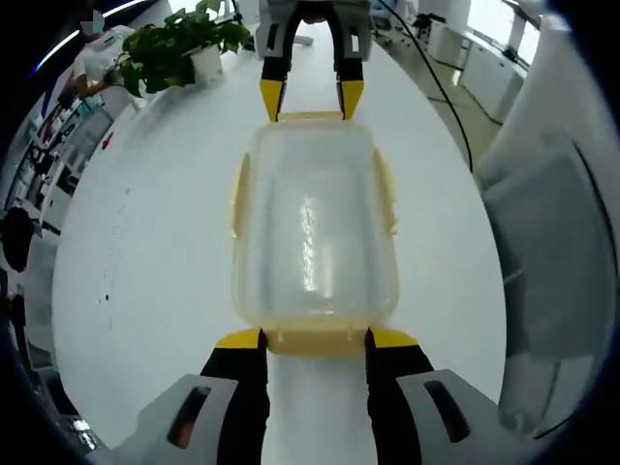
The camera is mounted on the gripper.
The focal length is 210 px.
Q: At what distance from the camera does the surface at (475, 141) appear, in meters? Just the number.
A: 1.308
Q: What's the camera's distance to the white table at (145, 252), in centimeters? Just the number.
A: 21.9
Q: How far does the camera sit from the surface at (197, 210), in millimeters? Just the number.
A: 236
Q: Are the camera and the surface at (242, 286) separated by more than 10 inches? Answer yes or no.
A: no
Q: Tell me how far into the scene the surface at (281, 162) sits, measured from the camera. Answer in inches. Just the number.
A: 8.5
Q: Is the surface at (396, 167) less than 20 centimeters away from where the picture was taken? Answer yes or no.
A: no
